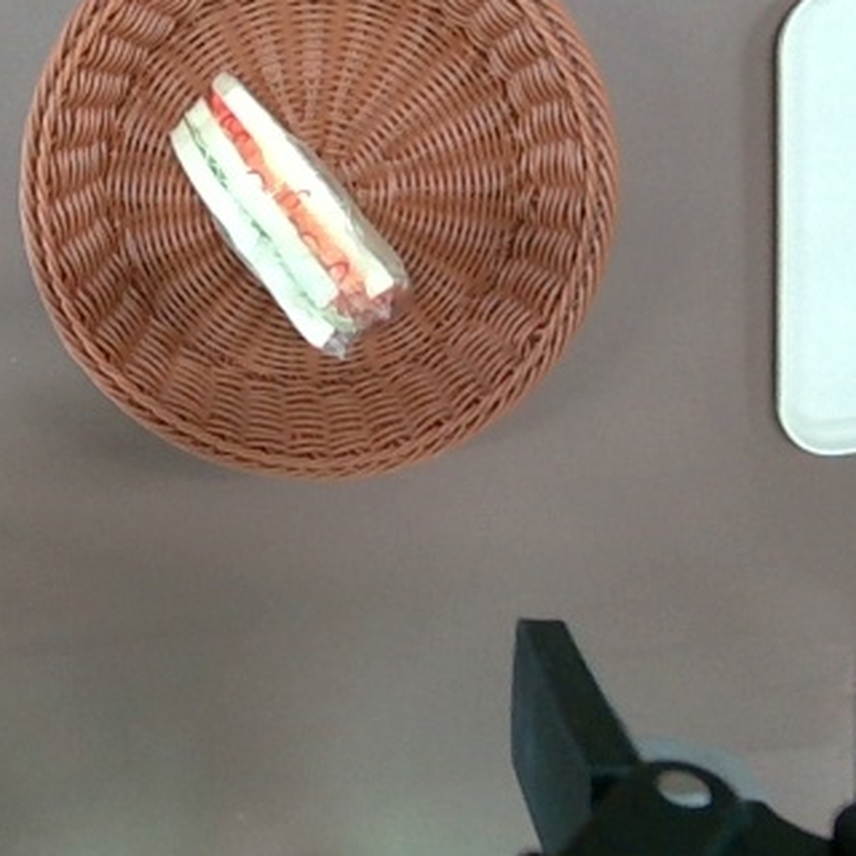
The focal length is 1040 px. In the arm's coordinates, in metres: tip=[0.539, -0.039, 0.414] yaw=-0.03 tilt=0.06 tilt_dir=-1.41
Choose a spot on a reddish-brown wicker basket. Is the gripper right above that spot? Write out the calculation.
Reddish-brown wicker basket: at (389, 33)
Spot straight below the gripper: (254, 267)
Error right in the image ≈ 0.070 m
Error up in the image ≈ 0.104 m
Image right, in the arm's axes = (cos(yaw), sin(yaw)) = (cos(-0.03), sin(-0.03)) = (1.000, -0.030)
Image up, in the arm's axes = (-sin(yaw), cos(yaw)) = (0.030, 1.000)
Move = error right × image right + error up × image up = 0.070 × (1.000, -0.030) + 0.104 × (0.030, 1.000) = (0.073, 0.102) m
Goal = tip + move = (0.539, -0.039) + (0.073, 0.102) = (0.612, 0.063) m
Length of the move = √(0.073² + 0.102²) = 0.125 m
Lined up (within 0.02 m)? 0.125 ≥ 0.02, so no
